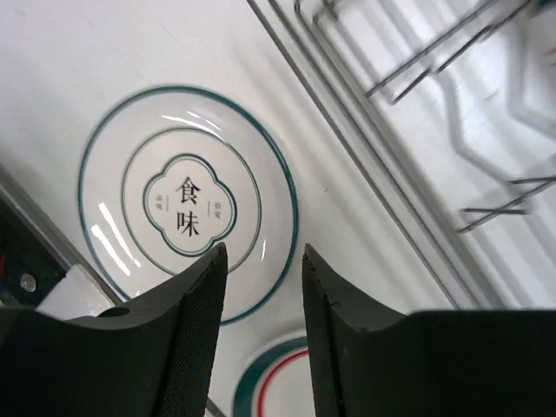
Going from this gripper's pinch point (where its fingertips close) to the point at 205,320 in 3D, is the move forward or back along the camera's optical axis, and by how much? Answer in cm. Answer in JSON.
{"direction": "back", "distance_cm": 4.6}

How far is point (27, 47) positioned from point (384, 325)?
0.39 meters

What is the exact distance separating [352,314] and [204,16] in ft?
0.87

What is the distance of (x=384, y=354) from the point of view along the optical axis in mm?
44

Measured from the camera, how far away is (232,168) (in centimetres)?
27.8

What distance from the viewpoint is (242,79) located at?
26.2cm

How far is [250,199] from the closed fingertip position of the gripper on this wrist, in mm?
134

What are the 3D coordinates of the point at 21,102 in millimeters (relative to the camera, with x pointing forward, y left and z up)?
(322, 246, 107)

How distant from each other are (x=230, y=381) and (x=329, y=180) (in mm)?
214

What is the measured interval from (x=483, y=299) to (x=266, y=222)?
0.17 metres

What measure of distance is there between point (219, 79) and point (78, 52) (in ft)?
0.45

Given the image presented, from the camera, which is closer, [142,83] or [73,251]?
[142,83]

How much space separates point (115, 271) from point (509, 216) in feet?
1.11

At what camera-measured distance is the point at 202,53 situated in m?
0.27

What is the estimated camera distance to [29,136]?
328 millimetres

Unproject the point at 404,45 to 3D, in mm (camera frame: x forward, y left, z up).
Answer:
(229, -86, 114)

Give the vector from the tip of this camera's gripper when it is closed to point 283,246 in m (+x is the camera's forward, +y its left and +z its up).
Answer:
(0.131, -0.011, -0.010)

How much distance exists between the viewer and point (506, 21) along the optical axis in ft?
0.69

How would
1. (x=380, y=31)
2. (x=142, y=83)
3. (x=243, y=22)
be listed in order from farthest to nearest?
(x=142, y=83) → (x=243, y=22) → (x=380, y=31)

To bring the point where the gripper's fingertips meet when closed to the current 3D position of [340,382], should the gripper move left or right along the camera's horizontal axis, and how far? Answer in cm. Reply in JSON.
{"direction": "right", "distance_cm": 1.8}

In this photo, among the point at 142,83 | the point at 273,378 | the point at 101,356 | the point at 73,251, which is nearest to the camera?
the point at 101,356

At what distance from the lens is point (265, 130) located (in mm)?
265

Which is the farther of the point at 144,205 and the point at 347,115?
the point at 144,205

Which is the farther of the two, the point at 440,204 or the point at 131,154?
the point at 131,154

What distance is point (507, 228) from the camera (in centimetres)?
23.5

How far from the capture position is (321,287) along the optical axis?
0.315ft

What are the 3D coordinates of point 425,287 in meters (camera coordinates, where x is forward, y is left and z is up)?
(0.257, -0.112, -0.057)
